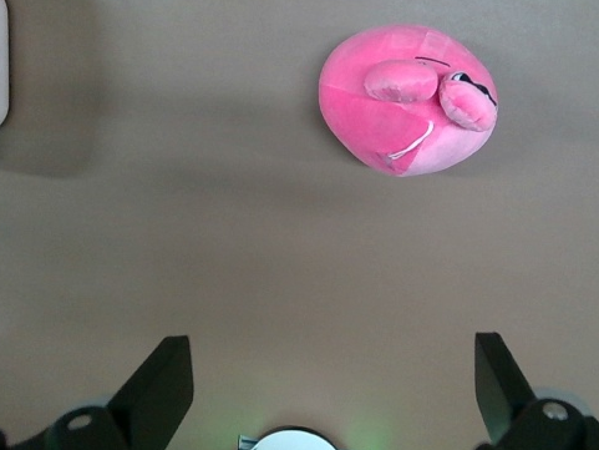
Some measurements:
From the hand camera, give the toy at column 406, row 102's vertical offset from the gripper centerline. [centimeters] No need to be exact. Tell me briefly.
Roughly 9 cm up.
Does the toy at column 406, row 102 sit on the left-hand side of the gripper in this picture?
No.
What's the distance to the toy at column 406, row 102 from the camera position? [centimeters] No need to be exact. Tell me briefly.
43 cm, roughly.
